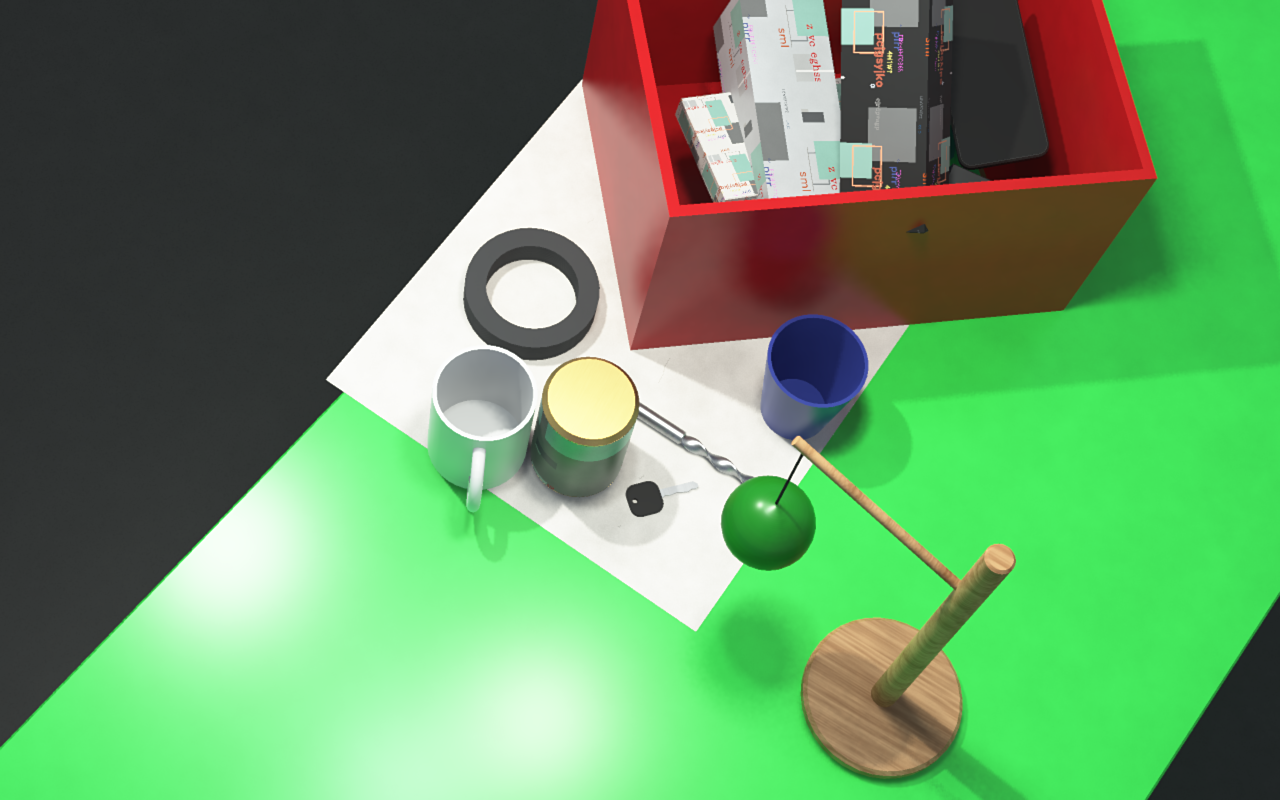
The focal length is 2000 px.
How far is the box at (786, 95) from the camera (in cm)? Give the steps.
True size ≈ 8.1 cm
Opposite edges: (734, 103), (836, 89)
Apparent size = √((836 - 734)² + (103 - 89)²) = 103 px
Distance from the camera = focal length · true size / apparent size = 2000 · 8.1 / 103 = 157.3 cm
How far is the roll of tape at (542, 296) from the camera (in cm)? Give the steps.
True size ≈ 10.9 cm
Opposite edges: (465, 277), (595, 310)
Apparent size = √((595 - 465)² + (310 - 277)²) = 134 px
Distance from the camera = focal length · true size / apparent size = 2000 · 10.9 / 134 = 162.7 cm
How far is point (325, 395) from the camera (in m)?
2.602
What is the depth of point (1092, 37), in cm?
158.9
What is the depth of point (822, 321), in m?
1.581
